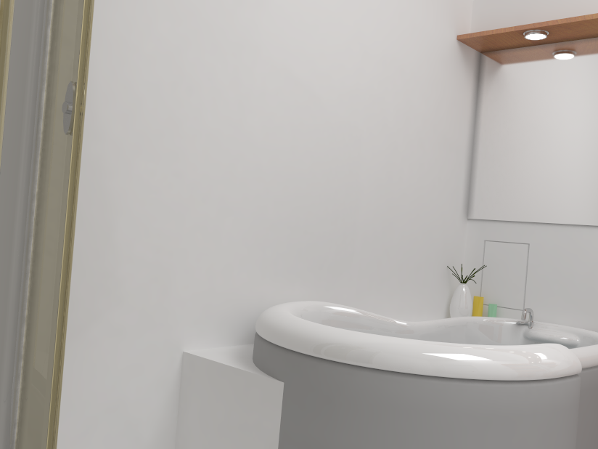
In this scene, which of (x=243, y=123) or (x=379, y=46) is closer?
(x=243, y=123)

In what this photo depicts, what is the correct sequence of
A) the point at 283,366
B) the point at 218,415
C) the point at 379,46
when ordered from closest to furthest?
1. the point at 283,366
2. the point at 218,415
3. the point at 379,46

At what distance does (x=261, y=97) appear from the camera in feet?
7.44

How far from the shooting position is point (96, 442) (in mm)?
1857

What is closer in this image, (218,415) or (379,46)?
(218,415)

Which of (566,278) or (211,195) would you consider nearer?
(211,195)

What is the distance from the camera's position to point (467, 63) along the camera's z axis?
3342 millimetres

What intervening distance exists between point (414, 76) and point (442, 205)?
26.4 inches

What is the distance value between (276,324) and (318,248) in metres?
0.73

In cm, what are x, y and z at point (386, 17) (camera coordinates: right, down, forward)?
(38, -89, 280)

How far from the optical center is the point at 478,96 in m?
3.44

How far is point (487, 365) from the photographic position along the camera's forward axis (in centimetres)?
160

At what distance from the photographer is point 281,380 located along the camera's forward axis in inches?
70.2

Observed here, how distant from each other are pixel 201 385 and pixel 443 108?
1900 mm

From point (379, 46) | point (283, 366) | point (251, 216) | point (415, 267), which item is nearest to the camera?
point (283, 366)

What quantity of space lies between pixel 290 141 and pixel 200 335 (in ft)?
2.57

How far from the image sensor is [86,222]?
179 centimetres

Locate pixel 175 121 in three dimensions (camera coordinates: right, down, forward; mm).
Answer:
(-385, -320, 1999)

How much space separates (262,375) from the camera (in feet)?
6.02

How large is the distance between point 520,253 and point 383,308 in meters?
0.84

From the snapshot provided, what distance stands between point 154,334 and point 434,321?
4.27ft

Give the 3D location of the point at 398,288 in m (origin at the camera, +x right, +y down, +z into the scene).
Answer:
(0.46, 0.29, 2.99)

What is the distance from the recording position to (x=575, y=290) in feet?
10.0
